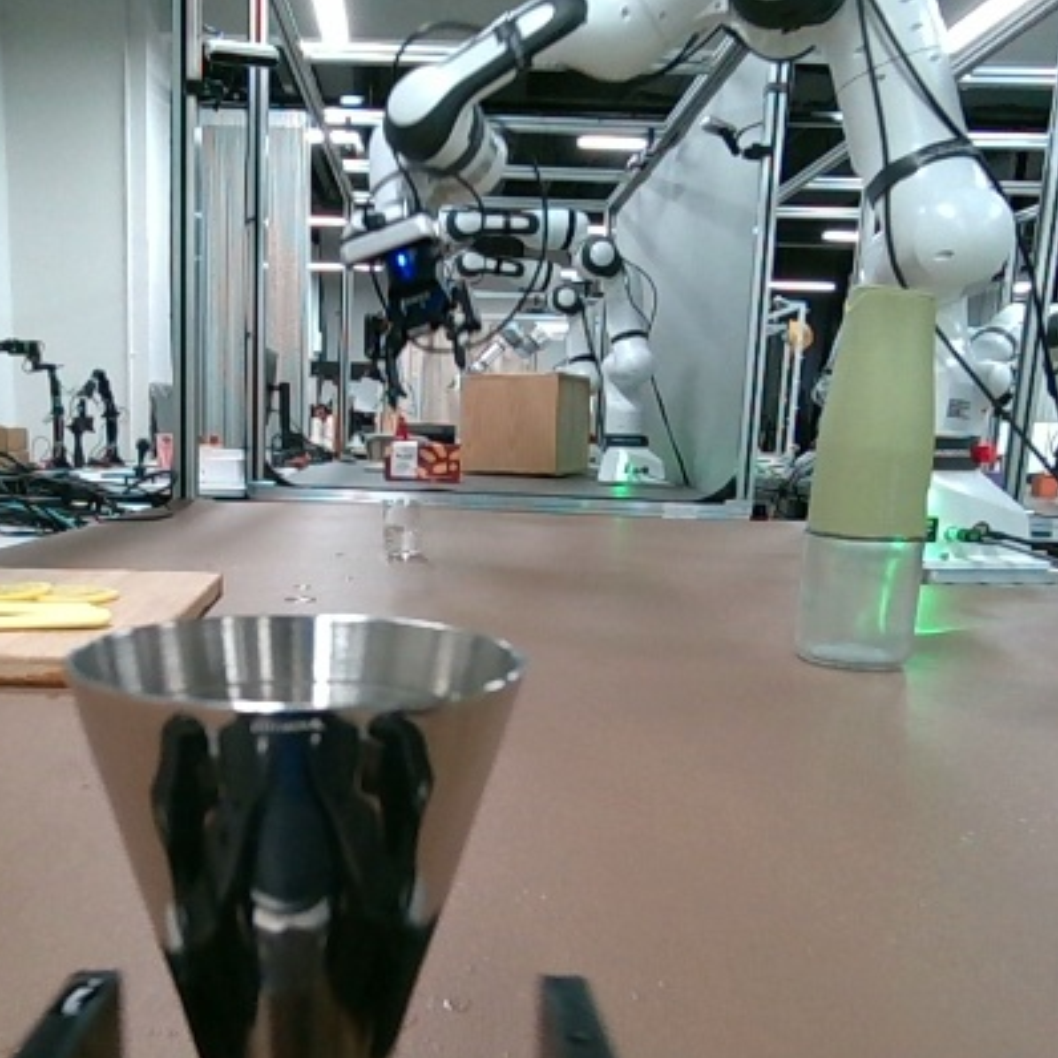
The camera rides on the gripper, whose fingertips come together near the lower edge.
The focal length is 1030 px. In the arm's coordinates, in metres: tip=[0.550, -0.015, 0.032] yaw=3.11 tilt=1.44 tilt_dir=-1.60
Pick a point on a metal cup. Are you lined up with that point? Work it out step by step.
Metal cup: pixel (293, 950)
Spot straight below the gripper: (329, 1016)
Gap right in the image: about -0.001 m
Gap up in the image: about -0.047 m (measured parallel to the ground, though from here the point appears above the landing spot)
Image right, in the arm's axes = (cos(yaw), sin(yaw)) = (cos(3.11), sin(3.11)) = (-1.000, 0.032)
Image up, in the arm's axes = (-sin(yaw), cos(yaw)) = (-0.032, -1.000)
Move = gap right * image right + gap up * image up = -0.001 * (-1.000, 0.032) + (-0.047) * (-0.032, -1.000) = (0.003, 0.047) m
Goal = tip + move = (0.550, -0.015) + (0.003, 0.047) = (0.553, 0.032) m
Distance to move = sqrt(0.003^2 + 0.047^2) = 0.047 m
Lined up (within 0.02 m)? 0.047 >= 0.02, so no
